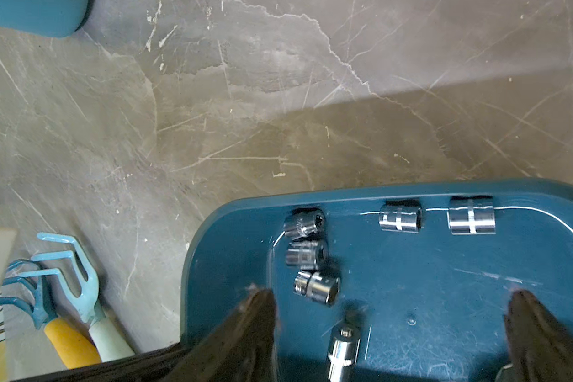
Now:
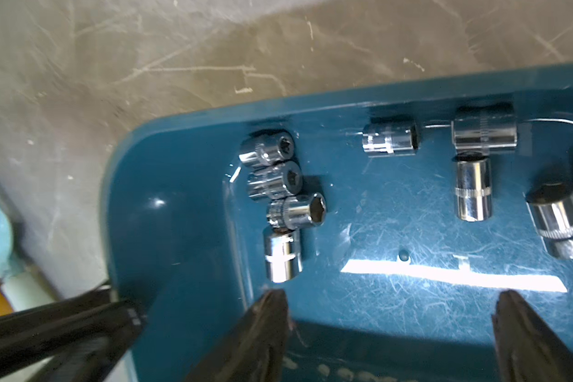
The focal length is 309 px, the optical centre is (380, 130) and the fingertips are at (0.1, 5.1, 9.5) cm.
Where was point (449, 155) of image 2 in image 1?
[446, 233]
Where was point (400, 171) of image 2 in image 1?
[408, 245]
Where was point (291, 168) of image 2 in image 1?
[321, 245]
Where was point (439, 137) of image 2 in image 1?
[438, 218]
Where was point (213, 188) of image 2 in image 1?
[261, 253]
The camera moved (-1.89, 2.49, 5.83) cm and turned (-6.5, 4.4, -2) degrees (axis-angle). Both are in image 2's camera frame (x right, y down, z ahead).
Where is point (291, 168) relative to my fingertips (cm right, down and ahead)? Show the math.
Same point in image 1: (321, 245)
Lens distortion: small, but non-square pixels can throw off triangulation
Estimated depth ≈ 17.0 cm
Right of the camera ≈ -4.9 cm
Down from the camera ≈ 1.9 cm
From the fingertips = (right, down, depth) − fingertips = (-4.9, 1.9, 17.0) − (0.1, 5.1, 9.5) = (-5.0, -3.2, 7.5) cm
Between the fingers? no
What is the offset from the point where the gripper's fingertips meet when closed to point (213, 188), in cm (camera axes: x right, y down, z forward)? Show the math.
Same point in image 1: (261, 253)
Lens distortion: small, but non-square pixels can throw off triangulation
Estimated depth ≈ 18.2 cm
Right of the camera ≈ -9.9 cm
Down from the camera ≈ 3.2 cm
From the fingertips = (right, down, depth) − fingertips = (-9.9, 3.2, 18.2) − (0.1, 5.1, 9.5) = (-10.0, -1.9, 8.7) cm
Between the fingers? no
